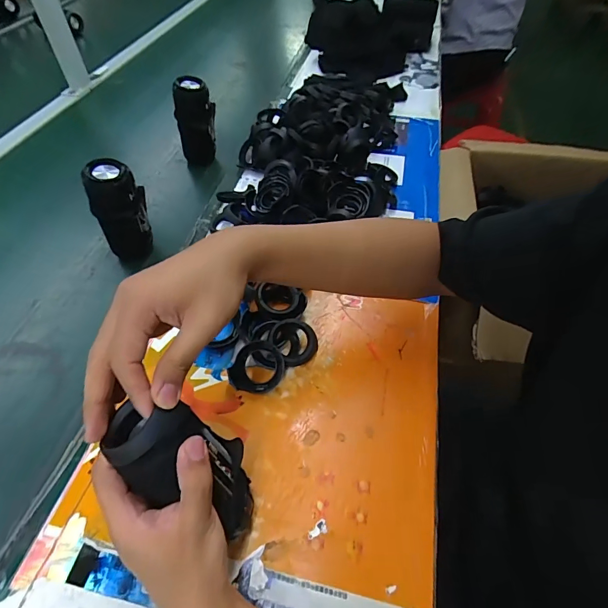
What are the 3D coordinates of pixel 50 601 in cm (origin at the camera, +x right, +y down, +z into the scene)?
(-22.5, 26.4, 34.2)

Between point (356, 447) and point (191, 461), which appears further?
point (356, 447)

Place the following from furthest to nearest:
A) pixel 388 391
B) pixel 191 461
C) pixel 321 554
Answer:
pixel 388 391 > pixel 321 554 > pixel 191 461

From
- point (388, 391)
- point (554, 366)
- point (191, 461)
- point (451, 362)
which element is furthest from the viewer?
point (451, 362)

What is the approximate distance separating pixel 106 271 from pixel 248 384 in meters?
0.33

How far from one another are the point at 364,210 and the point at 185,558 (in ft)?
1.64

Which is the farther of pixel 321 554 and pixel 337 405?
pixel 337 405

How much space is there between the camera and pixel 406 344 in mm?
509

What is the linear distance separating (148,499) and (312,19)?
51.96 inches

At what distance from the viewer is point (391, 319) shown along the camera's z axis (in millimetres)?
537

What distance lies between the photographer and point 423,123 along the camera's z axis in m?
0.87

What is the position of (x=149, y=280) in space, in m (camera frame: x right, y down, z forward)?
(-0.113, -0.018, 0.283)

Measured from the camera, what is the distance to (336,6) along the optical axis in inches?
41.57

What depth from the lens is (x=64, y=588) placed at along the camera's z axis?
34.7 cm

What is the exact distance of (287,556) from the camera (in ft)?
1.20

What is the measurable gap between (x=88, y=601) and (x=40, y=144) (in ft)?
3.53

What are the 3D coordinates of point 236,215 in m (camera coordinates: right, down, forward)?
(-0.111, -0.145, 0.631)

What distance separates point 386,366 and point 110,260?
0.47m

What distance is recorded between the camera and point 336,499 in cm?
39.6

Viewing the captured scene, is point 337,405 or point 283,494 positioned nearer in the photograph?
point 283,494

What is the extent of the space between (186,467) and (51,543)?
21.4cm

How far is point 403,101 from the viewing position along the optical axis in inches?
36.01

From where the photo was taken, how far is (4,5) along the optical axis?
4.619 ft
